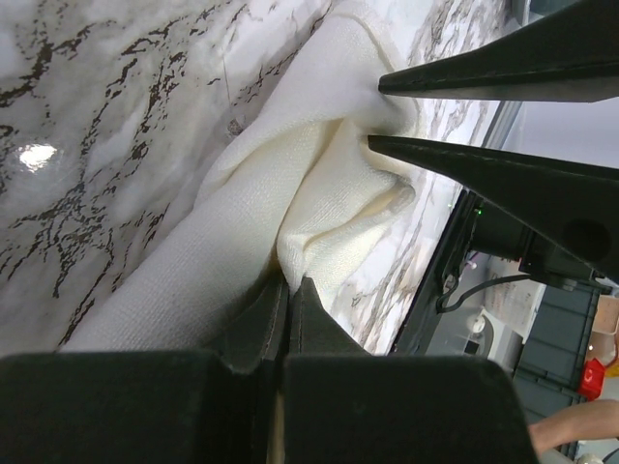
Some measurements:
point (x=277, y=284) depth estimate - 12.8 cm.
point (x=583, y=89)–point (x=277, y=284) distance - 10.0 cm.
camera proximity point (x=545, y=392) vs point (x=104, y=244) - Point (x=104, y=244).
point (x=308, y=113) depth from viewpoint - 11.0 cm.
point (x=323, y=258) farther than point (x=583, y=89) by - 5.4 cm.
